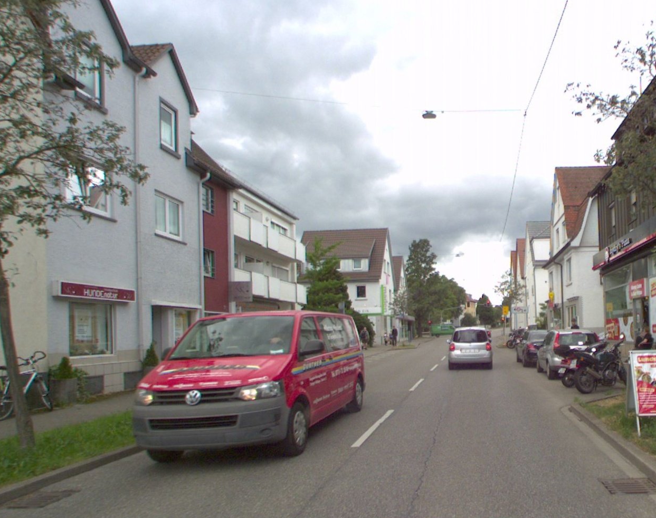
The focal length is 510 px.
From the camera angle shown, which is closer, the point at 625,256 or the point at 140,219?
the point at 140,219

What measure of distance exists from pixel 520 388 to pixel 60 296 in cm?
1088

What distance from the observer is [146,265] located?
1723 centimetres

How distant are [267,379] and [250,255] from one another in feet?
80.4

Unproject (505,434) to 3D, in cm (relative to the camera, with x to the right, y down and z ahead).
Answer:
(249, 244, 670)

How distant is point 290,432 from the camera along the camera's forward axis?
22.2ft

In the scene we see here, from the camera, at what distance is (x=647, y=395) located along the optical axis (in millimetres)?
5853

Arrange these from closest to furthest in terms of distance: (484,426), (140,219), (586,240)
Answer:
(484,426) → (140,219) → (586,240)

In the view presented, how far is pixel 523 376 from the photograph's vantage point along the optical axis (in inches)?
566

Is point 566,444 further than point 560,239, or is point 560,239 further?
point 560,239

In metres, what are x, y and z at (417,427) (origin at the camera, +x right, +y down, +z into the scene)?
(1.39, 2.56, 7.63)

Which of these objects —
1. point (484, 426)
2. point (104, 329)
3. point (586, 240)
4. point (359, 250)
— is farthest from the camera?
point (359, 250)

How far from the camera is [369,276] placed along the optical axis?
53213mm

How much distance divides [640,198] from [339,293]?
135ft

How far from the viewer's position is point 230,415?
6743 mm

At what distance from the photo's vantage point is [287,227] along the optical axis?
3697 cm

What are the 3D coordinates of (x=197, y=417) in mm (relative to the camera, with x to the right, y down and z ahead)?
(-1439, 1849, 6427)

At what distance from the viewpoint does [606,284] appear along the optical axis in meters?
21.9

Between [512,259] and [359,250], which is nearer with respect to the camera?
[359,250]

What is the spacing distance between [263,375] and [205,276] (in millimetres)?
14109

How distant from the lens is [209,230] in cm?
2108

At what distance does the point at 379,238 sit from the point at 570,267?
2895 cm

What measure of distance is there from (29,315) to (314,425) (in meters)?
8.12
